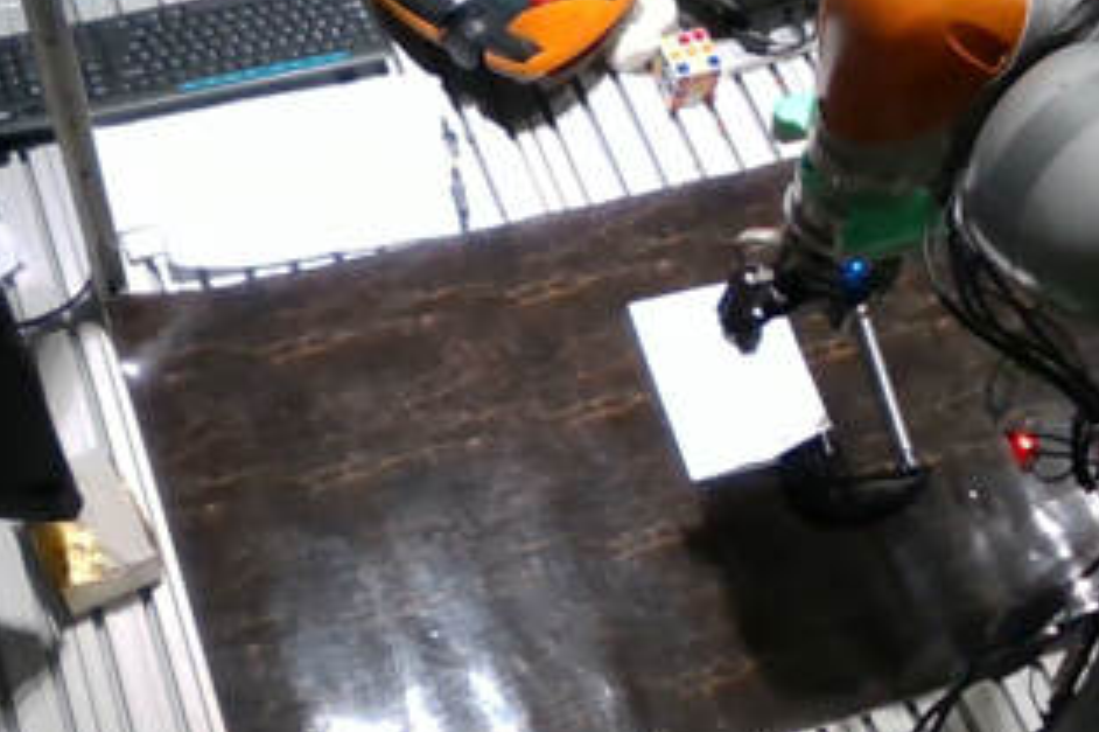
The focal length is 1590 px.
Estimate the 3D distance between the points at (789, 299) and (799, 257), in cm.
5.6
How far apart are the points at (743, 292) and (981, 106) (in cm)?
27.6
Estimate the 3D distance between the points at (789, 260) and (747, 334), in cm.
9.6
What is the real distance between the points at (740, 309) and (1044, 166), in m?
0.42
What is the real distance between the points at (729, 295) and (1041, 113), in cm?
42.4
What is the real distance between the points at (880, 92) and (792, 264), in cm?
23.6
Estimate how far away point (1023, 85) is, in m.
0.88
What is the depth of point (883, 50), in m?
0.97
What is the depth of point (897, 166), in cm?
107.0
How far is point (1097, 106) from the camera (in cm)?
84.3
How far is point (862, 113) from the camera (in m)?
1.03
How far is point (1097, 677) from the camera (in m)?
0.91
